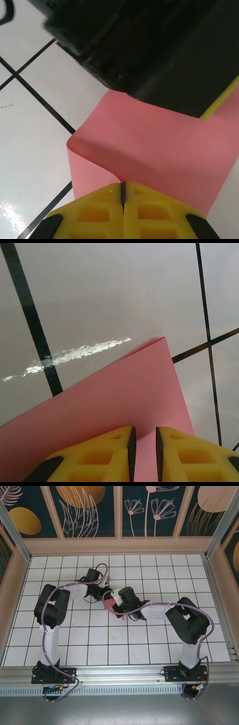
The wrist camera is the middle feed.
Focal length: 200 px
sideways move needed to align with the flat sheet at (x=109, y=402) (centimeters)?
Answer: 1.6 left
